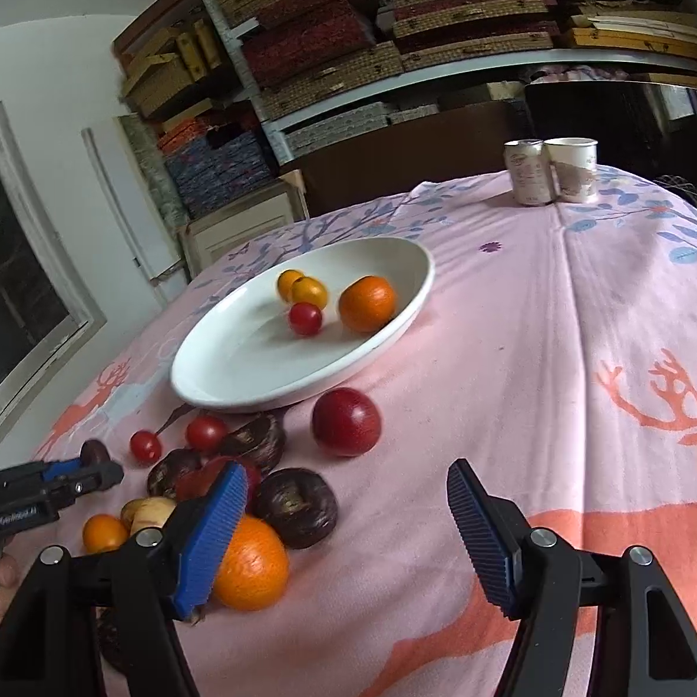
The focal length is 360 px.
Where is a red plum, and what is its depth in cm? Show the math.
Position in the image: (346, 422)
Edge pixels: (310, 423), (382, 423)
Apparent span = 382 − 310 = 72 px
True span ≈ 3.9 cm
Depth = focal length × true span / apparent span = 360 × 3.9 / 72 = 19.5 cm
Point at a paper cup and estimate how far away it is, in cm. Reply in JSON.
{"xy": [576, 169], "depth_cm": 34.2}
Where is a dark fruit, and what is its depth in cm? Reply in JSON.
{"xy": [296, 505], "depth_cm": 16.4}
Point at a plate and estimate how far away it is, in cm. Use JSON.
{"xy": [399, 325], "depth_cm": 22.8}
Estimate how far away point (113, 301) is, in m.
1.250
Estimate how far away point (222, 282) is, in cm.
60.6
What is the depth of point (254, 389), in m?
0.285
